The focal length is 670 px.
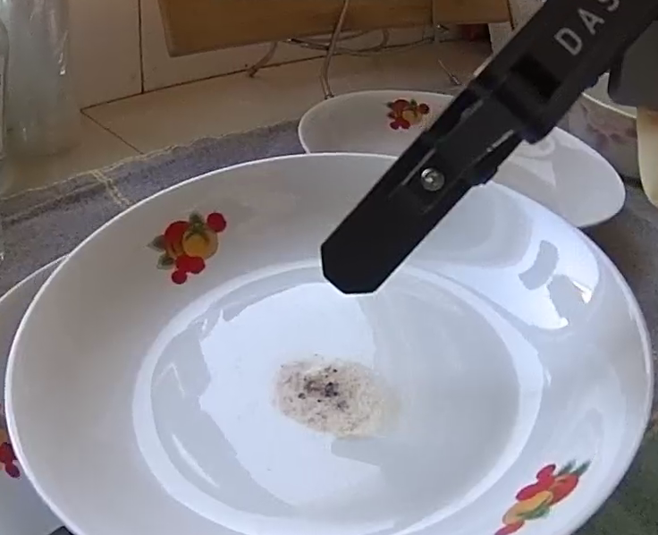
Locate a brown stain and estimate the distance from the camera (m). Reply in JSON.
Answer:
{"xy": [322, 414], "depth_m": 0.184}

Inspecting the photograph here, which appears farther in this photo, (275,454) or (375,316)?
(375,316)

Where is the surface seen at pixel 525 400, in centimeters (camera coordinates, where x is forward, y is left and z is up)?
(18.0, -5.5, -3.6)

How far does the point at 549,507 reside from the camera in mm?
130

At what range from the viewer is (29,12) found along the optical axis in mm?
358

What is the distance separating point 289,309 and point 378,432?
0.056 metres

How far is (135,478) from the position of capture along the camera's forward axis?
157mm

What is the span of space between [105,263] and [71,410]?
0.178 ft

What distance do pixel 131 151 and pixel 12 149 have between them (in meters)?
0.080

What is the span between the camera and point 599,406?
15.2 cm

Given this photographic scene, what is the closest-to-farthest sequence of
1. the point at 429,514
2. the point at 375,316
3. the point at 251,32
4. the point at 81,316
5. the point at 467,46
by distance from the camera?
the point at 429,514 < the point at 81,316 < the point at 375,316 < the point at 251,32 < the point at 467,46

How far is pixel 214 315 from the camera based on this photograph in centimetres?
21.3

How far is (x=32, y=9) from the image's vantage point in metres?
0.357

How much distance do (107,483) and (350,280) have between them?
3.07 inches

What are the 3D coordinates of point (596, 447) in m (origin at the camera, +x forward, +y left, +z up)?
(0.137, -0.060, -0.039)

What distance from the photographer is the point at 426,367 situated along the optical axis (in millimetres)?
196

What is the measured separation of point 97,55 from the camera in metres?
0.463

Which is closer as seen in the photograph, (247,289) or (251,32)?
(247,289)
